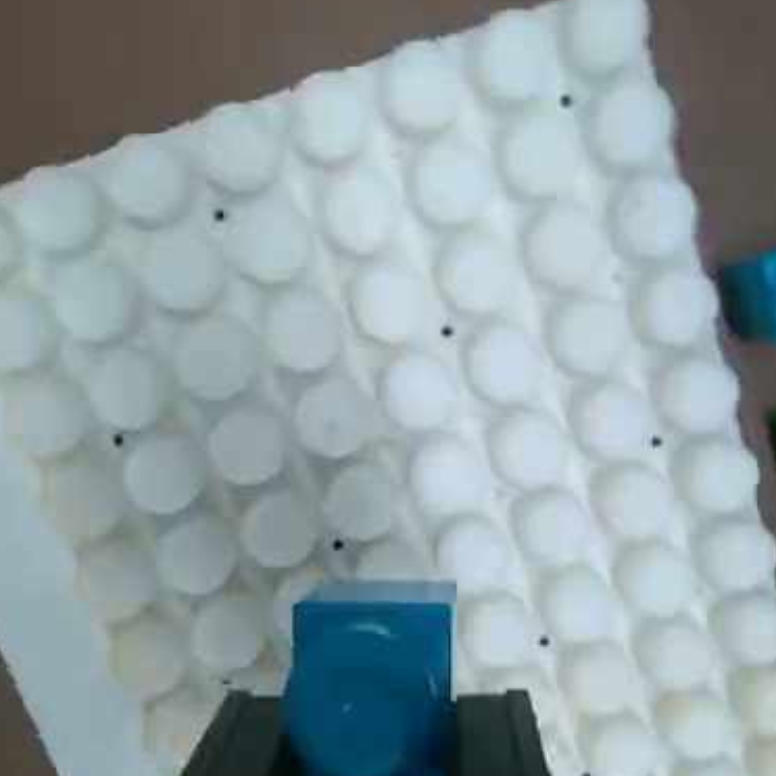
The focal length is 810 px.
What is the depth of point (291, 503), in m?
0.289
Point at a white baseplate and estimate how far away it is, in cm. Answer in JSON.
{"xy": [374, 320], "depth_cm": 27.4}
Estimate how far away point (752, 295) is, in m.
0.295
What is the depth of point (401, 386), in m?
0.278
